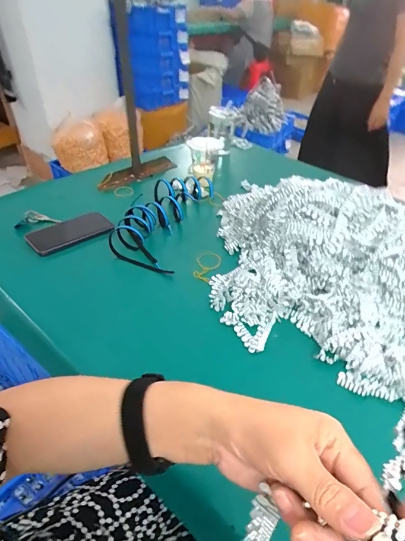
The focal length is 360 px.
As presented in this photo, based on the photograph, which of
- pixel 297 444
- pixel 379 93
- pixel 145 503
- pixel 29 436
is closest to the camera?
pixel 297 444

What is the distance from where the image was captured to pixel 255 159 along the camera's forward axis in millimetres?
1181

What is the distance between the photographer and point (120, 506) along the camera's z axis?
49.3 cm

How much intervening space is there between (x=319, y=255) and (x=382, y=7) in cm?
160.9

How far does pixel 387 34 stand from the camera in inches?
64.81

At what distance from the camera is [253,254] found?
70.3 centimetres

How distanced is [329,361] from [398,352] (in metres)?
0.102

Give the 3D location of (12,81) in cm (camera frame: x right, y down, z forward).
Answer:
(-122.7, -122.2, 243.4)

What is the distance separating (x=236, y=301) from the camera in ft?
1.992

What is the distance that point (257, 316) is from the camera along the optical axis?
588 mm

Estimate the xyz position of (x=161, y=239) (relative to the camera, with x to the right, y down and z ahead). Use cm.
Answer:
(-8.8, -6.5, 78.3)

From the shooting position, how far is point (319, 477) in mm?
190

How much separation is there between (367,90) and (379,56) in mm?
140

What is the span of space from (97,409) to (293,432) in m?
0.162

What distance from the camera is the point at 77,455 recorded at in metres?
0.288

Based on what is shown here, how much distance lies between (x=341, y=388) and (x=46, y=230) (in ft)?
2.105

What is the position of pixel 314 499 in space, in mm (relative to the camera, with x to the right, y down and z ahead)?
(61, 126, 186)

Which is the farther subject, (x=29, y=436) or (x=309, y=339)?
(x=309, y=339)

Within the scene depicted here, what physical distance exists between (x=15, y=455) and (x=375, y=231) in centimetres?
59.4

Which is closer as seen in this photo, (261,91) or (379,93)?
(379,93)

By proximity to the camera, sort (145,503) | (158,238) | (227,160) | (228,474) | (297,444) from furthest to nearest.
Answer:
(227,160)
(158,238)
(145,503)
(228,474)
(297,444)

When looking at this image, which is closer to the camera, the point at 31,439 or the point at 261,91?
the point at 31,439

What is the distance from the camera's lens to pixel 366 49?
5.599ft
